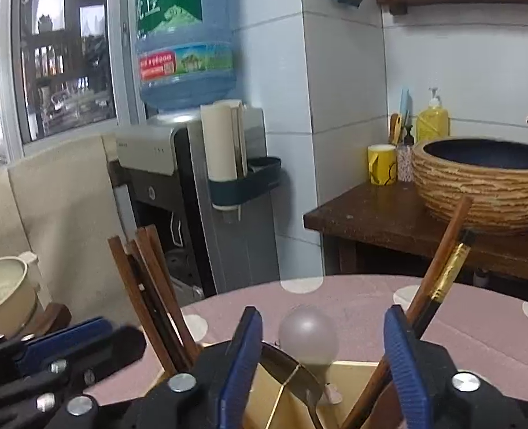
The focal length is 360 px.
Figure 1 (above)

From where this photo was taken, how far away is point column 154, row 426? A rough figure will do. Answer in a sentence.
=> The camera's distance to point column 154, row 426 comes out to 7cm.
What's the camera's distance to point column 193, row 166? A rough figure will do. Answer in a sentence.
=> The depth of point column 193, row 166 is 80cm.
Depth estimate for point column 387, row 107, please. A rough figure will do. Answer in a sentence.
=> Looking through the camera, point column 387, row 107 is about 108cm away.
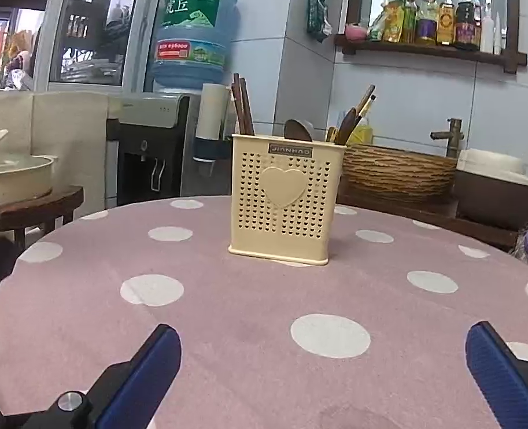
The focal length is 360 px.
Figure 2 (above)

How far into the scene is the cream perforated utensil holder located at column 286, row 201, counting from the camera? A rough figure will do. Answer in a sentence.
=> The camera sees the cream perforated utensil holder located at column 286, row 201 at a depth of 45cm.
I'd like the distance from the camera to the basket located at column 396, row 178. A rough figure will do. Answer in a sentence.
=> The camera sees the basket located at column 396, row 178 at a depth of 94cm.
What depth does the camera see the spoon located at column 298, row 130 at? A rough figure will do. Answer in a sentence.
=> The range from the camera to the spoon located at column 298, row 130 is 47cm.
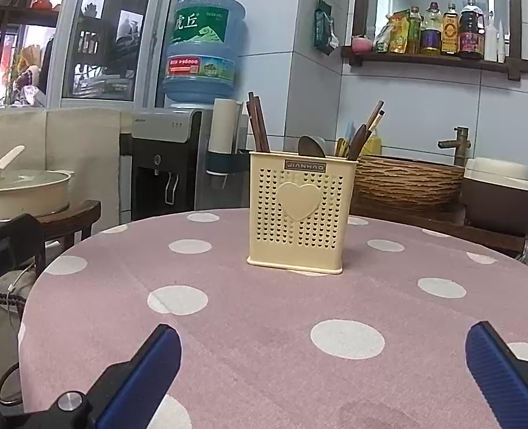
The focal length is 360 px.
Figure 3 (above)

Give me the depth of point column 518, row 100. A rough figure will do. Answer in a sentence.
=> Point column 518, row 100 has a depth from the camera of 104cm.
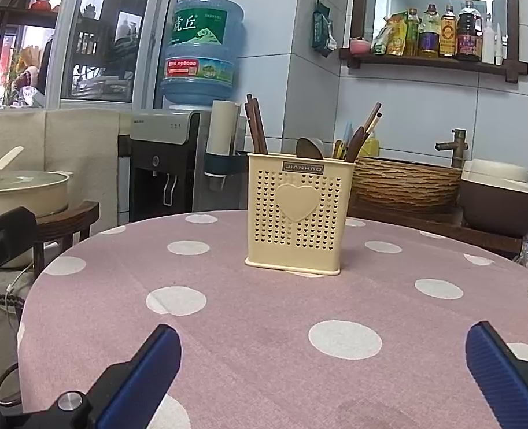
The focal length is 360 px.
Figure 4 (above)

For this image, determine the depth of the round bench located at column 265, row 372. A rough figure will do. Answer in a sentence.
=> Relative to the camera, the round bench located at column 265, row 372 sits at a depth of 26cm.
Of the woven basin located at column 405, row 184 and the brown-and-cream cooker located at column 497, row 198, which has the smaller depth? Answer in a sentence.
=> Depth-wise, of the woven basin located at column 405, row 184 and the brown-and-cream cooker located at column 497, row 198, the nearer is the brown-and-cream cooker.
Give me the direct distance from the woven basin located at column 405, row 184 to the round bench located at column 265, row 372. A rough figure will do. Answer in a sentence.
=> The straight-line distance between the woven basin located at column 405, row 184 and the round bench located at column 265, row 372 is 83cm.
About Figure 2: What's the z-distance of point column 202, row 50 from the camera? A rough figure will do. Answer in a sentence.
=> The depth of point column 202, row 50 is 107cm.
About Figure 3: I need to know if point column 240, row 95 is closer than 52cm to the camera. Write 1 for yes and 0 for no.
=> 0
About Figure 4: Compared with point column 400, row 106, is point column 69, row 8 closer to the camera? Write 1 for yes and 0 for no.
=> 1
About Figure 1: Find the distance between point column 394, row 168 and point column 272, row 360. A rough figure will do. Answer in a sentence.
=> A string stretched from point column 394, row 168 to point column 272, row 360 would measure 91cm.
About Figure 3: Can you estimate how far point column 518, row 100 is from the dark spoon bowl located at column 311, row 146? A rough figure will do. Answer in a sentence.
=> The 3D distance between the dark spoon bowl located at column 311, row 146 and point column 518, row 100 comes to 109cm.
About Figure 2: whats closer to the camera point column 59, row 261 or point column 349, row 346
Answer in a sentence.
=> Out of point column 59, row 261 and point column 349, row 346, closest to the camera is point column 349, row 346.
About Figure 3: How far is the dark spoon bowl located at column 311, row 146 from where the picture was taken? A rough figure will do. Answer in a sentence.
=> The range from the camera to the dark spoon bowl located at column 311, row 146 is 50cm.
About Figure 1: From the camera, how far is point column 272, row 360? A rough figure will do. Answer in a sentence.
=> The range from the camera to point column 272, row 360 is 18cm.
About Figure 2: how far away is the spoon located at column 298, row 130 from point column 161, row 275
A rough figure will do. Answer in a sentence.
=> A string stretched from point column 161, row 275 to the spoon located at column 298, row 130 would measure 26cm.
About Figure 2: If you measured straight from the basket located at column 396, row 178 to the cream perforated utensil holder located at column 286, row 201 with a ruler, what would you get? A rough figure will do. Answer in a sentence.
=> Between the basket located at column 396, row 178 and the cream perforated utensil holder located at column 286, row 201, the distance is 61cm.
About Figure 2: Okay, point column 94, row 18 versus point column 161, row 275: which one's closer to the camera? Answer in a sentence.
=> Out of point column 94, row 18 and point column 161, row 275, closest to the camera is point column 161, row 275.
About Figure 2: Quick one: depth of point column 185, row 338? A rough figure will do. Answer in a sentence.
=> From where the picture was taken, point column 185, row 338 is about 27cm away.
